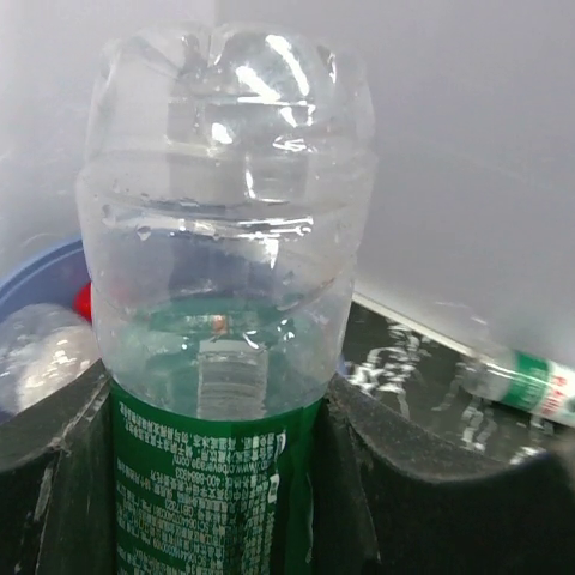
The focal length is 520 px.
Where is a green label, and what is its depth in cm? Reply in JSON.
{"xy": [211, 476], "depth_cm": 9.2}
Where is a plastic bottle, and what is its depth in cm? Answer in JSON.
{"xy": [515, 377], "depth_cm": 54.7}
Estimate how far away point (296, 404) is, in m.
0.098
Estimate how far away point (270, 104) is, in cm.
13.5
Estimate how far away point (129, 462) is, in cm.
9.9
